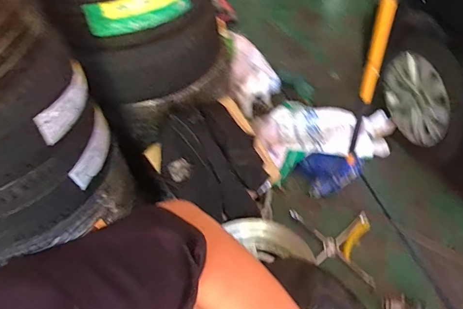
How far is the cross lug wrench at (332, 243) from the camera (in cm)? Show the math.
Edges: (290, 216), (366, 216)
True span parallel to the image plane ~ 35.4 cm
Span in the image = 366 - 290 = 76 px
Focal length ~ 360 px
Distance = focal length * true span / span in the image = 360 * 35.4 / 76 = 167.7 cm
